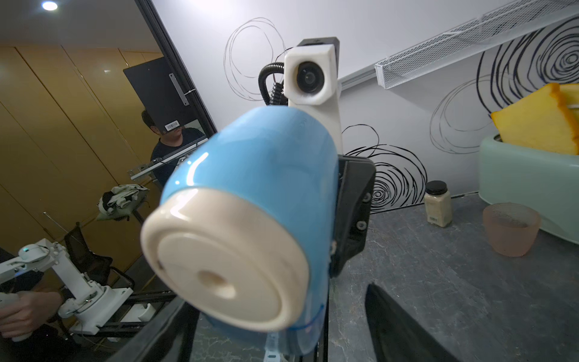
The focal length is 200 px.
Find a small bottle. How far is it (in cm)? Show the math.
Location: (437, 198)
Edges: (435, 180), (440, 226)
Span in the image = √((440 − 435)² + (226 − 180)²) = 46 px
True span ≈ 11.2 cm
Depth = focal length × true span / span in the image = 200 × 11.2 / 46 = 48.7 cm
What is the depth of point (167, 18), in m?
0.588
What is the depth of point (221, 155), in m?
0.056
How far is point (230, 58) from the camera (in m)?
0.605
